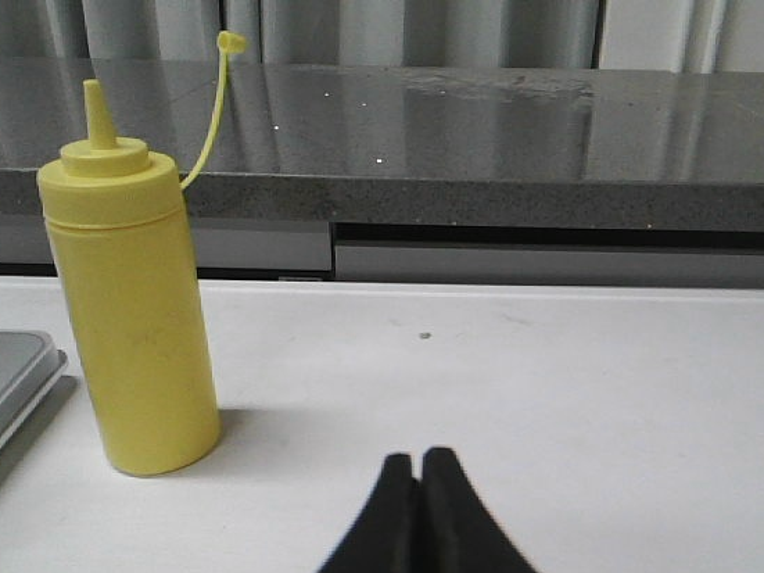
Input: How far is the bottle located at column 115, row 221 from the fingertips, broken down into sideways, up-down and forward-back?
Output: Left by 0.140 metres, up by 0.003 metres, forward by 0.204 metres
